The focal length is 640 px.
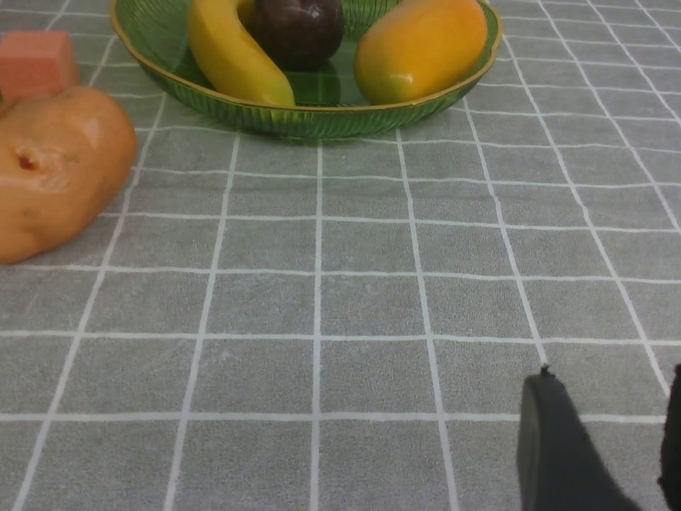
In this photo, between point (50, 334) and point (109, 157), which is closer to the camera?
point (50, 334)

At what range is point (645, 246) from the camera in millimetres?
333

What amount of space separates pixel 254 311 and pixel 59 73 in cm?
20.5

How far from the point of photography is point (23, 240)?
0.919 feet

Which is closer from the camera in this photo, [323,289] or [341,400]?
[341,400]

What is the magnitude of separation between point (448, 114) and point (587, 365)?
7.91 inches

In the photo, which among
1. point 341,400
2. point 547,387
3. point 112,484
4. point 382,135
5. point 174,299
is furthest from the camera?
point 382,135

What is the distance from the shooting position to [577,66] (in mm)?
475

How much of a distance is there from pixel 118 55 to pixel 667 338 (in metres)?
0.38

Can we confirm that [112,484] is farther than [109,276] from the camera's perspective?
No

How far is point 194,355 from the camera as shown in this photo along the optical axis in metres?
0.27

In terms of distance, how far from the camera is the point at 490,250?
32.3 cm

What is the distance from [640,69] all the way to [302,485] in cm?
41.2

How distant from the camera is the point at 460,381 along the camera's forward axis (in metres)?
0.26

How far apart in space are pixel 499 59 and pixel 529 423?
0.42 metres

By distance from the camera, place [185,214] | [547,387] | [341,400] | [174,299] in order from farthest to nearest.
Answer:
[185,214]
[174,299]
[341,400]
[547,387]

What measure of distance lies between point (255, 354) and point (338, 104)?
0.671ft

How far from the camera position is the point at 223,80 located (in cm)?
38.8

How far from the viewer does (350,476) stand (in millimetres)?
231

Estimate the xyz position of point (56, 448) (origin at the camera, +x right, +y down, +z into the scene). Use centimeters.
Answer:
(-10.1, 6.9, 23.2)

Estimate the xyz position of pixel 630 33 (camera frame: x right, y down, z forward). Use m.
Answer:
(0.237, -0.182, 0.526)

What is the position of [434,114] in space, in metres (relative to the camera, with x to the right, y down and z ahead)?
(0.060, -0.090, 0.413)

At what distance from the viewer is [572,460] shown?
86 millimetres
